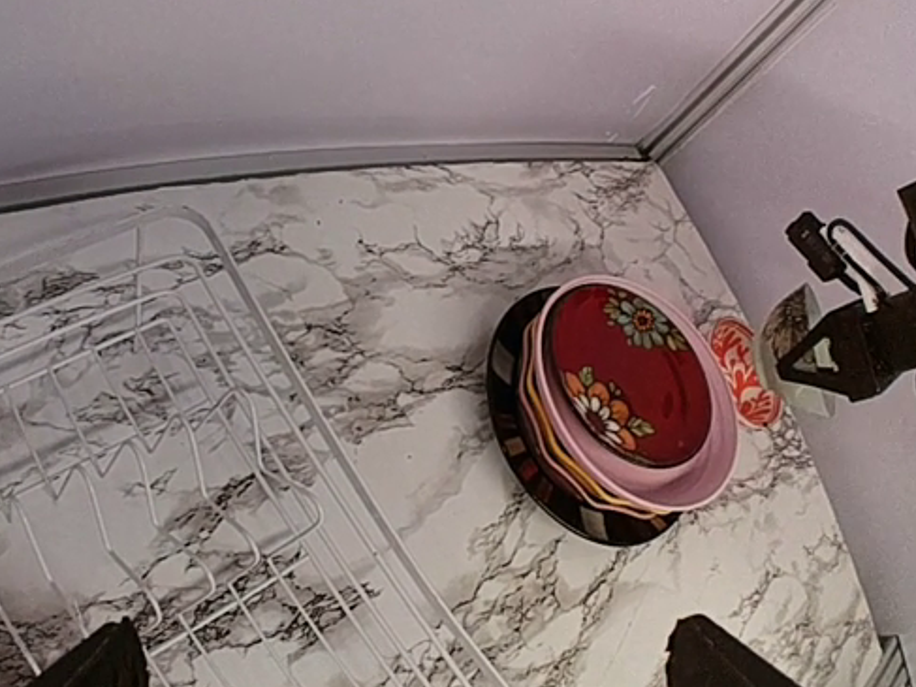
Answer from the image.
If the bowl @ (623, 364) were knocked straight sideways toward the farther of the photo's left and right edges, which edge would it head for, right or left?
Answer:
Left.
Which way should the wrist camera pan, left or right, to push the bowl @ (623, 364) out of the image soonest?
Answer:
Left.
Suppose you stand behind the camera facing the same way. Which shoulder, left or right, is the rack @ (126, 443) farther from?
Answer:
Right.
